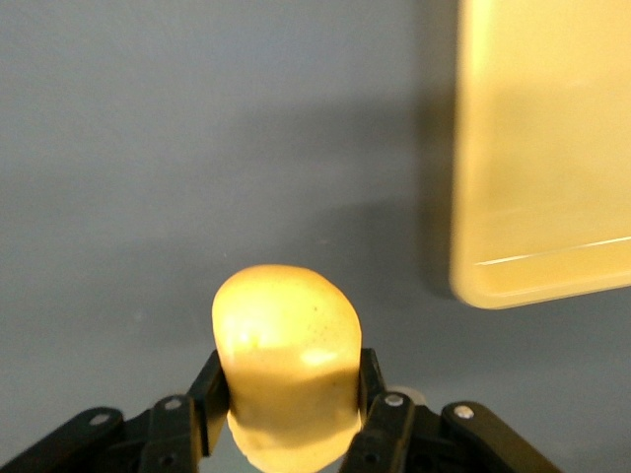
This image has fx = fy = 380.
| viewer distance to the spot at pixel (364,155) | 25.9 cm. |
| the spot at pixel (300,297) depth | 14.2 cm. |
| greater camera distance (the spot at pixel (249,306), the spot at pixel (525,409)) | The spot at pixel (525,409). |
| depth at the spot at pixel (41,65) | 21.6 cm. |
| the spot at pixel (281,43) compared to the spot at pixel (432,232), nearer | The spot at pixel (281,43). |
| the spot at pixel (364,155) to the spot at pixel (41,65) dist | 19.8 cm. |
